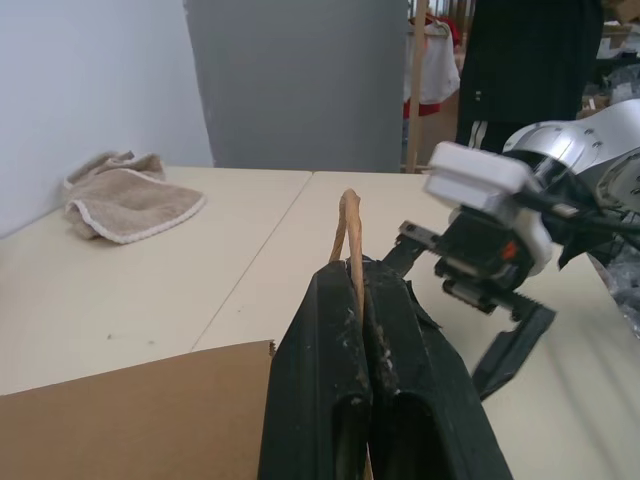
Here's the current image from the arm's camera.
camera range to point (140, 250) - 51.2 cm.
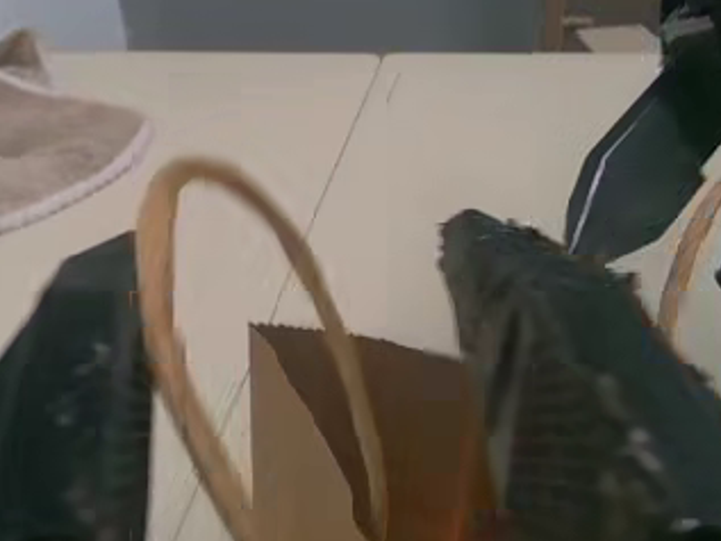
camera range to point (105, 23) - 97.2 cm.
